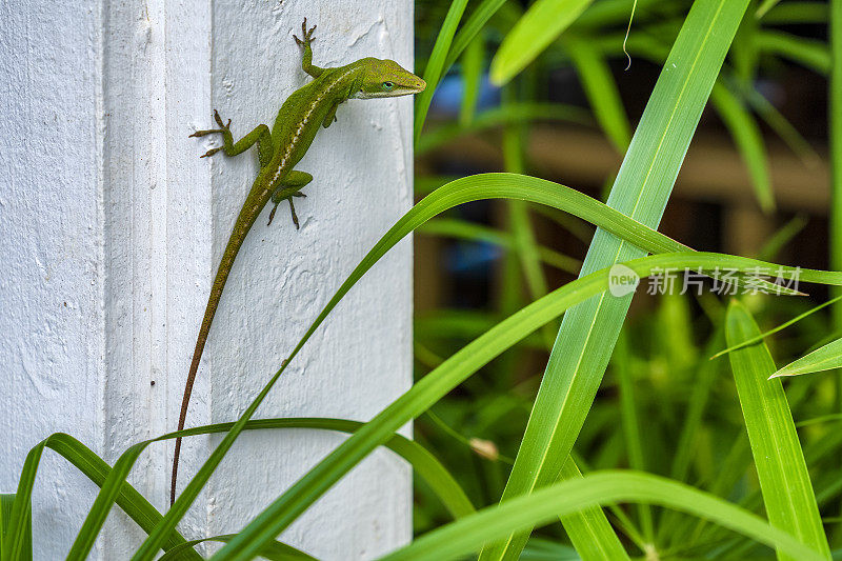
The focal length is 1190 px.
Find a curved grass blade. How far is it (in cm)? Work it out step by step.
Position in the image: (394, 237)
Opposite edges: (83, 526), (573, 189)
Apparent span = sqrt((573 - 83)^2 + (526 - 189)^2) = 595 px
True span: about 15.0 cm
Distance from the camera = focal length * true span / apparent span = 1190 * 15.0 / 595 = 30.0 cm
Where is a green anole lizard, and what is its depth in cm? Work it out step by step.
Position in the image: (283, 162)
Opposite edges: (169, 499), (359, 61)
Apparent span = sqrt((359 - 169)^2 + (499 - 61)^2) = 477 px
True span: about 13.9 cm
Distance from the camera = focal length * true span / apparent span = 1190 * 13.9 / 477 = 34.7 cm
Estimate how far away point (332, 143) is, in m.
0.37
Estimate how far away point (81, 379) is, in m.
0.35
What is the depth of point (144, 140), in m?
0.34
